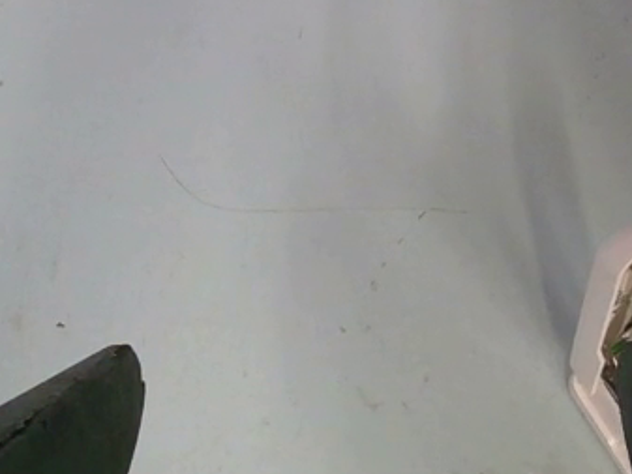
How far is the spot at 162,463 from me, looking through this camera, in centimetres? That's 37.4cm.
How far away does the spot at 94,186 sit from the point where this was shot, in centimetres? Looks like 42.1cm.
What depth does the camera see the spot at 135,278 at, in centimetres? About 40.5cm.
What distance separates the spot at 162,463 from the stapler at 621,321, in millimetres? That's roughly 216mm.
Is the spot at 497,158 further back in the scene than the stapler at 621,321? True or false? True.
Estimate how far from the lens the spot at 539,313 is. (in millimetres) 411mm or so.
